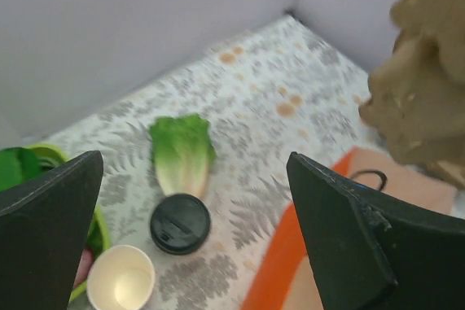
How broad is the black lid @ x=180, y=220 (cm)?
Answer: Approx. 8.3 centimeters.
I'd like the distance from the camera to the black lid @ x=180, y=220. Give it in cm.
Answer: Approx. 45.8 centimeters.
